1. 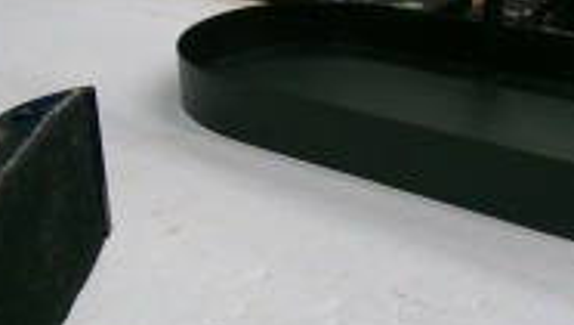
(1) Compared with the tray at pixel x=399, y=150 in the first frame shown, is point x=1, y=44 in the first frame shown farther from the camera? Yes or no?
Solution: Yes
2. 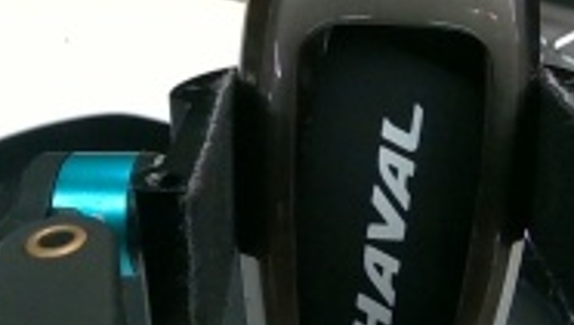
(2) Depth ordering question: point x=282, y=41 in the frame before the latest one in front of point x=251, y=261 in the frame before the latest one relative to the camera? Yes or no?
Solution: No
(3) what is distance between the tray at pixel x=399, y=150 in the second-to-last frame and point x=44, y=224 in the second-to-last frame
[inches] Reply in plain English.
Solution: The tray at pixel x=399, y=150 in the second-to-last frame and point x=44, y=224 in the second-to-last frame sit about 7.8 inches from each other.
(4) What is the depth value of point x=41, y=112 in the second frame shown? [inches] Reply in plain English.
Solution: The depth of point x=41, y=112 in the second frame shown is 13.7 inches.
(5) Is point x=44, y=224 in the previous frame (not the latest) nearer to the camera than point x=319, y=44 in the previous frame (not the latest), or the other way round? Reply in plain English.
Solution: Looking at point x=319, y=44 in the previous frame (not the latest) and point x=44, y=224 in the previous frame (not the latest), what sits nearer the lens is point x=44, y=224 in the previous frame (not the latest).
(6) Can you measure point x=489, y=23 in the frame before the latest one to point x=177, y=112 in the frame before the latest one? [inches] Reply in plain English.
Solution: The distance separating point x=489, y=23 in the frame before the latest one and point x=177, y=112 in the frame before the latest one is roughly 7.1 inches.
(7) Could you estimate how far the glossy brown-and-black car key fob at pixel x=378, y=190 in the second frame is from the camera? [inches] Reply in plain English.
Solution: In camera coordinates, the glossy brown-and-black car key fob at pixel x=378, y=190 in the second frame has a depth of 3.6 inches.
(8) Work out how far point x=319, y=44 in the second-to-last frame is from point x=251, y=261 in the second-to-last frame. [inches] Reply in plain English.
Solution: Between point x=319, y=44 in the second-to-last frame and point x=251, y=261 in the second-to-last frame, the distance is 9.0 inches.
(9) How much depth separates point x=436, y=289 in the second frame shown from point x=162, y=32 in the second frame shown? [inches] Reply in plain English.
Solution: The depth of point x=162, y=32 in the second frame shown exceeds that of point x=436, y=289 in the second frame shown by 11.8 inches.
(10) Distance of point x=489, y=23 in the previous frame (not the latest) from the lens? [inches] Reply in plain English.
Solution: Measured from the camera, point x=489, y=23 in the previous frame (not the latest) is 14.6 inches away.
